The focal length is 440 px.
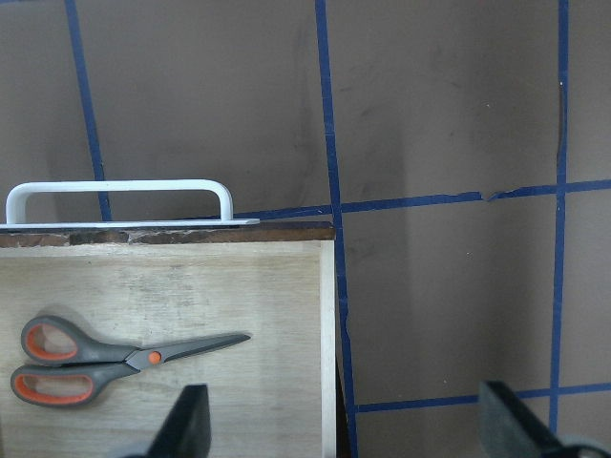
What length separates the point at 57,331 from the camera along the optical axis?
359 millimetres

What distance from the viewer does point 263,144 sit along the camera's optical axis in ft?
1.499

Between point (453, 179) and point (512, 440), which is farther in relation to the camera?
point (453, 179)

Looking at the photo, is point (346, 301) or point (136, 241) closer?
point (136, 241)

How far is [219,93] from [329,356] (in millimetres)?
279

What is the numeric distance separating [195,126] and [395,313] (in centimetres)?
29.6

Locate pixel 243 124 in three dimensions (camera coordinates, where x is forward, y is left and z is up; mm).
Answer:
(453, 69, 104)

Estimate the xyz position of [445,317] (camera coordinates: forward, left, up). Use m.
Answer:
(0.495, -0.151, -0.102)

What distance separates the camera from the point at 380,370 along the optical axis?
1.666 feet

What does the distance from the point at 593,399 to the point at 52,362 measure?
0.574 meters

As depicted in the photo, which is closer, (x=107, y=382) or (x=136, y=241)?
(x=136, y=241)

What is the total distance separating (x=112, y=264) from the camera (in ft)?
1.176

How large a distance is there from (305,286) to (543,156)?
0.293 m

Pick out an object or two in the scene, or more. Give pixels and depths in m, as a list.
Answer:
- whole scissors (114, 358): 0.358 m

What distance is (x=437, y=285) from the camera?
0.488 m

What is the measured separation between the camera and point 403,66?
1.449 ft

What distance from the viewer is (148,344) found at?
366mm

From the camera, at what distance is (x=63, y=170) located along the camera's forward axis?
461mm
